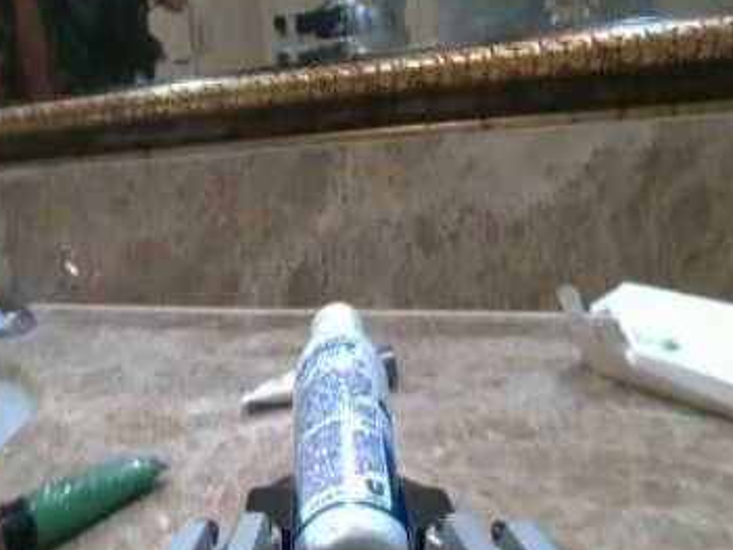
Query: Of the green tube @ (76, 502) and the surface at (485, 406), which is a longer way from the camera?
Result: Looks like the surface at (485, 406).
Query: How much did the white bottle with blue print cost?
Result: The photo can't tell what the bottle cost.
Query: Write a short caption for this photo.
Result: Toiletries on a stone counter below a gold-framed mirror
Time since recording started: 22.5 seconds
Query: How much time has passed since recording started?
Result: 22.5 seconds
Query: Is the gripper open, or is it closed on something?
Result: Closed on something
